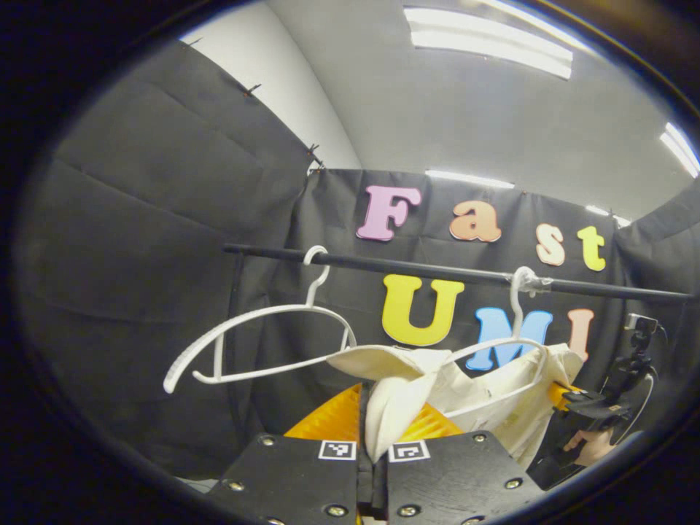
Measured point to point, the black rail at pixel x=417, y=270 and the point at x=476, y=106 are 2346 millimetres apart.
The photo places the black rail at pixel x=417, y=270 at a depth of 282 millimetres.
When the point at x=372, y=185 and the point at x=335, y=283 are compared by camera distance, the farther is the point at x=372, y=185.
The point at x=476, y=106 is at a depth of 1484 millimetres.
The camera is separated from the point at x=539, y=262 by 776 millimetres.
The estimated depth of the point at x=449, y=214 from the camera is 1009 millimetres.
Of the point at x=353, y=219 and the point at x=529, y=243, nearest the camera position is the point at x=529, y=243.
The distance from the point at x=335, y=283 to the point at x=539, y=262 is 924 millimetres.
